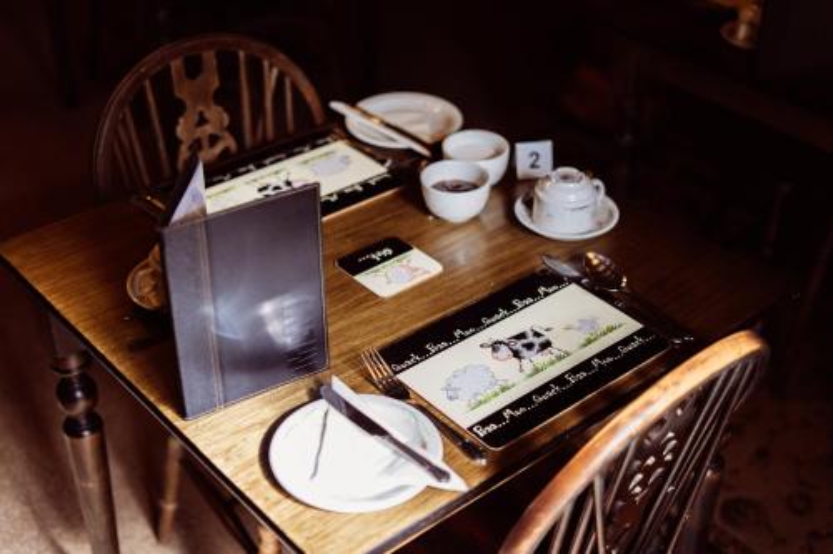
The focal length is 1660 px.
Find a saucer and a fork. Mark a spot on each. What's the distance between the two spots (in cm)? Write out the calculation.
Saucer: pixel (349, 456), depth ≈ 153.0 cm
Fork: pixel (404, 395), depth ≈ 160.1 cm
Offset across the image ≈ 7.2 cm
Depth offset = 160.1 − 153.0 = 7.1 cm
Distance = √(offset across the image² + depth offset²) = √(7.2² + 7.1²) = 10.1 cm
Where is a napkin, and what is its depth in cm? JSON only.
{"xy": [372, 451], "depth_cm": 153.6}
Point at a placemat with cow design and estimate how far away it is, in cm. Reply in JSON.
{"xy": [522, 355], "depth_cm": 166.0}
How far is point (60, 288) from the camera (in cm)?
175.0
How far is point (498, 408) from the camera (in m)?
1.588
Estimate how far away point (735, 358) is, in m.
1.450
